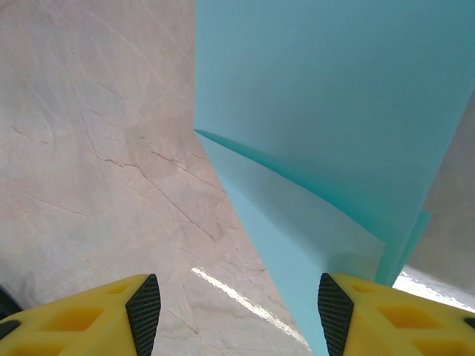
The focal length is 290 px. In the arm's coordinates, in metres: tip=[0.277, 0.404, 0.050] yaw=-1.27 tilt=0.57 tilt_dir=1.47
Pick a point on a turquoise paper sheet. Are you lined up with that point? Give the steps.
Turquoise paper sheet: at (326, 111)
Spot straight below the gripper: (282, 243)
Offset right in the picture ≈ 0.016 m
Offset up in the picture ≈ 0.054 m
Picture right, in the arm's axes = (cos(yaw), sin(yaw)) = (cos(-1.27), sin(-1.27)) = (0.296, -0.955)
Picture up, in the arm's axes = (-sin(yaw), cos(yaw)) = (0.955, 0.296)
Move = offset right * picture right + offset up * picture up = 0.016 * (0.296, -0.955) + 0.054 * (0.955, 0.296) = (0.056, 0.001) m
Target = tip + move = (0.277, 0.404) + (0.056, 0.001) = (0.333, 0.405) m
Length of the move = sqrt(0.056^2 + 0.001^2) = 0.056 m
Lined up (within 0.02 m)? 0.056 >= 0.02, so no
